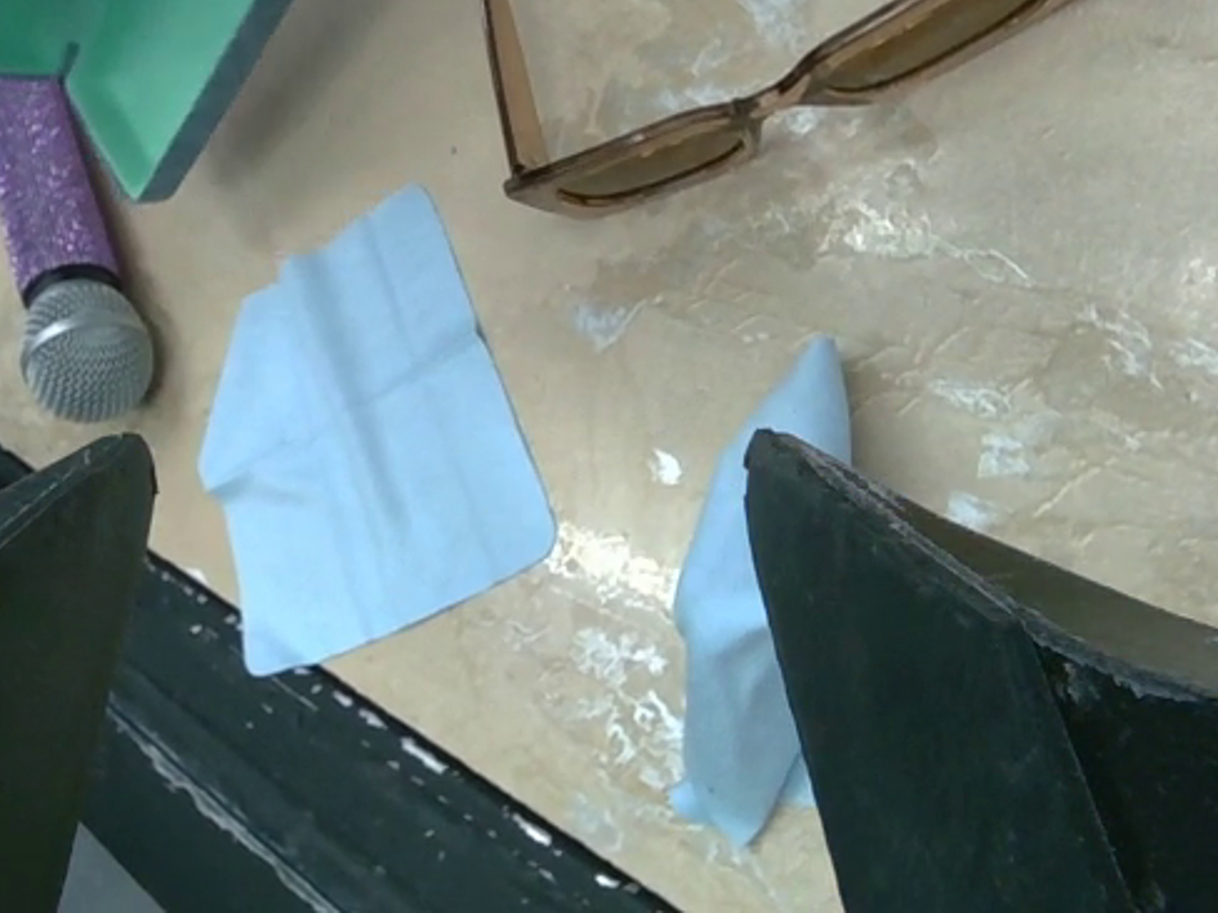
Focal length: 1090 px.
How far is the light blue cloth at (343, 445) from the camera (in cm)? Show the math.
Real span ≈ 13.4 cm
Opposite edges: (280, 278), (412, 623)
Apparent span = sqrt((412 - 280)^2 + (623 - 278)^2) = 369 px
Distance = focal length * real span / apparent span = 1090 * 13.4 / 369 = 39.6 cm
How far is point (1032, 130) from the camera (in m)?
0.25
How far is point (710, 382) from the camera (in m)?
0.29
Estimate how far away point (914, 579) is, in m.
0.09
